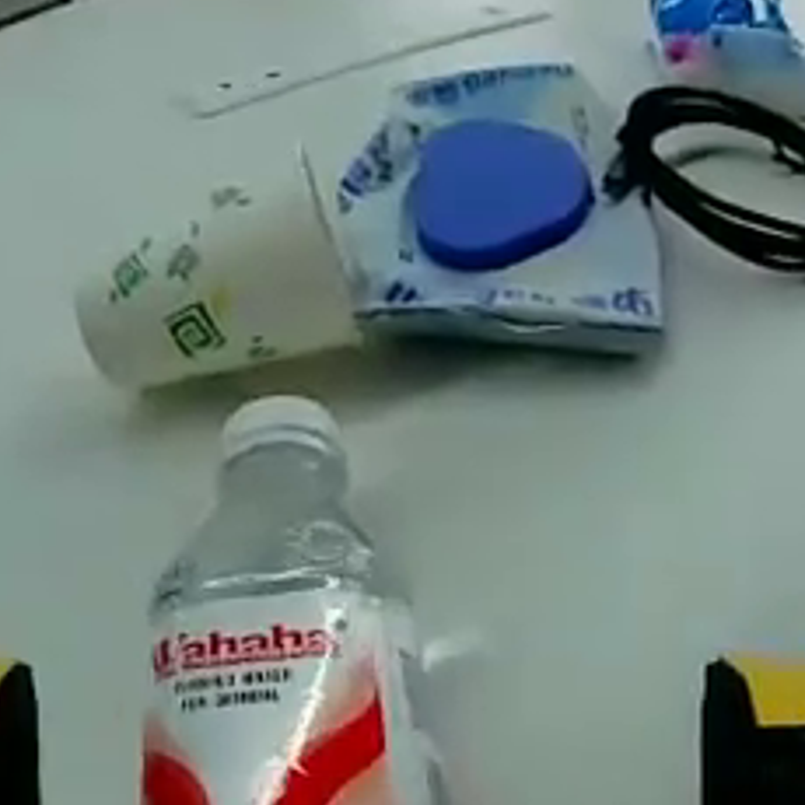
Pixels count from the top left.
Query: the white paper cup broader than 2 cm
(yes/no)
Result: yes
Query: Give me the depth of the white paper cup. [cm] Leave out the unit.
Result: 22.2
